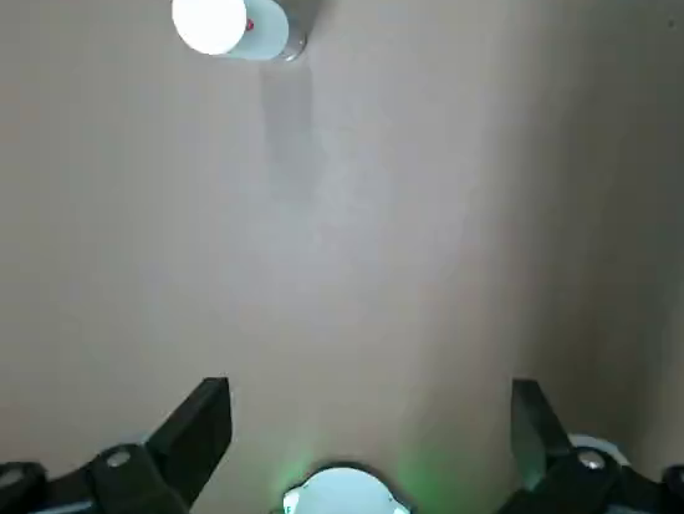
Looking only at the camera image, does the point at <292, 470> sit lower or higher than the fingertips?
lower

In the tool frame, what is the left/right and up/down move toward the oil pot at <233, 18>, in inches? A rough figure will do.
left by 5 inches and up by 7 inches

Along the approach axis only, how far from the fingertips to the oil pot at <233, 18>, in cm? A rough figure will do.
24 centimeters

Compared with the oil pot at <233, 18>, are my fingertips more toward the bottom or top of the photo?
bottom

